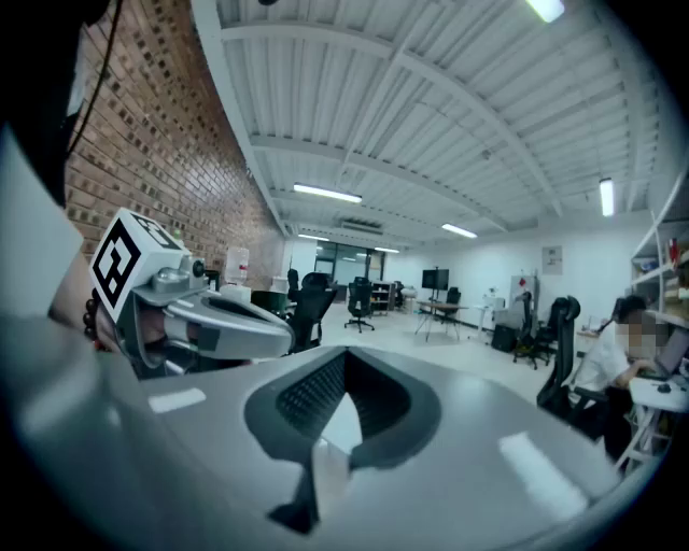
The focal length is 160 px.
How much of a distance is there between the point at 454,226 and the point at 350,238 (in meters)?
2.918

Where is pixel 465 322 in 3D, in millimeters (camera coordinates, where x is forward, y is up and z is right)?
(3918, -1530, 3384)

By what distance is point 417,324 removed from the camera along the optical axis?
3.948 m

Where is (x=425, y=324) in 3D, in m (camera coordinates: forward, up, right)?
(3.969, -1.489, 2.100)

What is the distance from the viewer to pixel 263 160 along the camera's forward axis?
229.4 centimetres

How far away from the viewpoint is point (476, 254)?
3.936m

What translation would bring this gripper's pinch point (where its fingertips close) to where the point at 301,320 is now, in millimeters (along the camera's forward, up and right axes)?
(1201, -380, -375)

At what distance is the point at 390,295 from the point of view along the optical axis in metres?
4.673

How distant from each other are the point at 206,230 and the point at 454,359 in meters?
3.540

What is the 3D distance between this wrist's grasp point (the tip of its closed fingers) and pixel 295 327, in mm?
1345

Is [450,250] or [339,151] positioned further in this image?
[450,250]

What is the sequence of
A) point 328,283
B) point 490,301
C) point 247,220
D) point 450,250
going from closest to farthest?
1. point 328,283
2. point 247,220
3. point 490,301
4. point 450,250

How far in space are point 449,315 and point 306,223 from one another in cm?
521.8

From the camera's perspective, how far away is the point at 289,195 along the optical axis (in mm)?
3444

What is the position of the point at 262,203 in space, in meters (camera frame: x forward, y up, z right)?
(2.749, 1.232, -1.611)

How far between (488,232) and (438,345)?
345.2cm

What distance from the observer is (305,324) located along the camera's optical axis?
52.24 inches

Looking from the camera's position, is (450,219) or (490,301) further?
(450,219)

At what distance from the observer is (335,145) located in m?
1.961

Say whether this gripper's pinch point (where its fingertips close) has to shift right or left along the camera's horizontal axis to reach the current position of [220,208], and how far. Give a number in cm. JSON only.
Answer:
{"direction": "left", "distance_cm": 131.5}

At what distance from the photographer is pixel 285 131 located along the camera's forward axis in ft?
5.552

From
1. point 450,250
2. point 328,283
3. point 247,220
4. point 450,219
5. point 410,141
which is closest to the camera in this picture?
point 328,283

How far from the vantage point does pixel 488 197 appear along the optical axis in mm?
2379

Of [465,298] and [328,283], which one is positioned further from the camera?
[465,298]

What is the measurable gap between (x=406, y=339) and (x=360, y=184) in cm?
311.6

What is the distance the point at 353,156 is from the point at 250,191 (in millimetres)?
1596

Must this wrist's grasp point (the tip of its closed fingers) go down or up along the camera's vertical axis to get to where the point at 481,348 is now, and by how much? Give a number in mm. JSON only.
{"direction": "down", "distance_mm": 1439}
